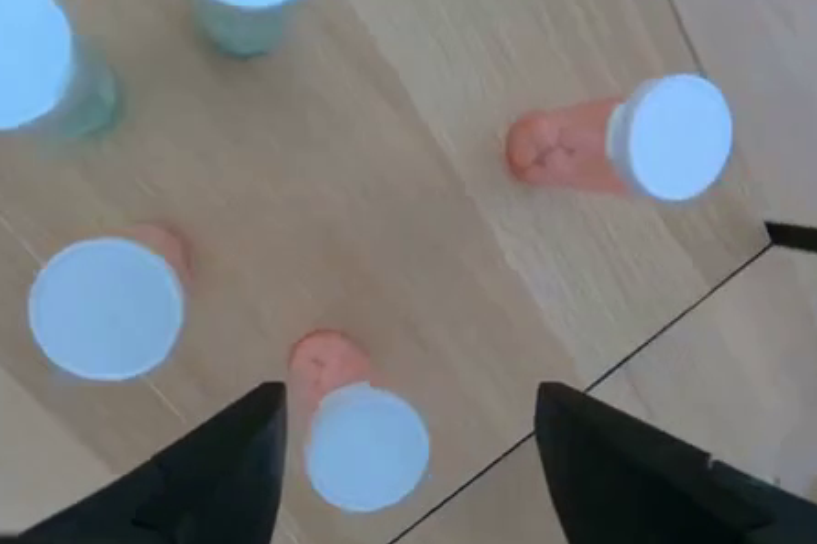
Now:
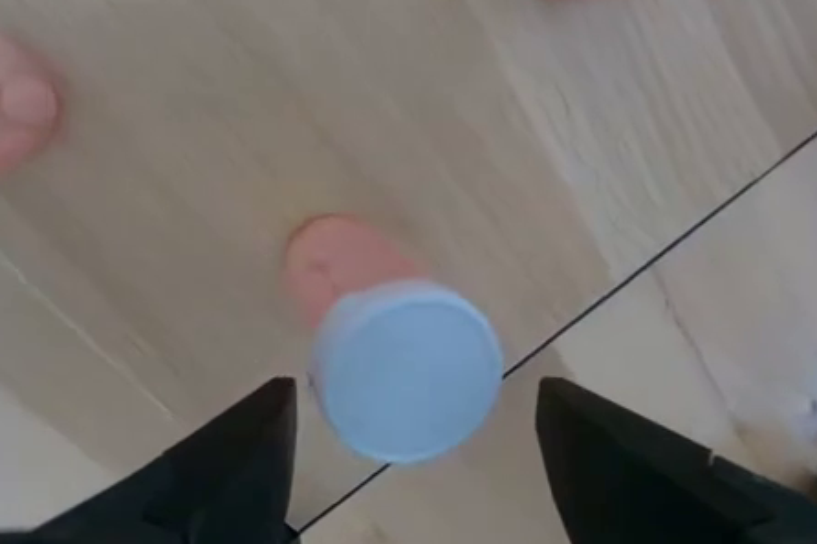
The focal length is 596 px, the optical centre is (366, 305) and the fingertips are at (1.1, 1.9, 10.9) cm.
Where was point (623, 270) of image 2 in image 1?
[594, 372]
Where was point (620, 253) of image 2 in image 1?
[586, 358]
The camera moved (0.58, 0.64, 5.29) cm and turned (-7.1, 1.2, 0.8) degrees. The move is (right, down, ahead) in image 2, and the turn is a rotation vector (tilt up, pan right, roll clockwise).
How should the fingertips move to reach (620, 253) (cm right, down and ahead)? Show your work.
Same point in image 1: (586, 358)
Lens distortion: small
Without the rotation = (586, 358) rotated by (7.1, -1.2, -0.8) degrees = (571, 281)
Parallax in x = 571 - 620 = -49 px
Pixels from centre = 571 - 366 = 205 px
Depth = (focal length · move right - pixels from centre · move ahead) / parallax = (596 · 0.58 - 205 · 5.29) / (-49) = (345.68 - 1084.45) / (-49) = -738.77 / (-49) = 15.1 cm
Right of the camera = (x - centre x) · depth / focal length = (620 - 366) · 15.1 / 596 = 6.4 cm
Down from the camera = (y - centre y) · depth / focal length = (253 - 305) · 15.1 / 596 = -1.3 cm
From the fingertips = (right, down, depth) - fingertips = (6.4, -1.3, 15.1) - (1.1, 1.9, 10.9) = (5.3, -3.2, 4.2) cm
Between the fingers? no
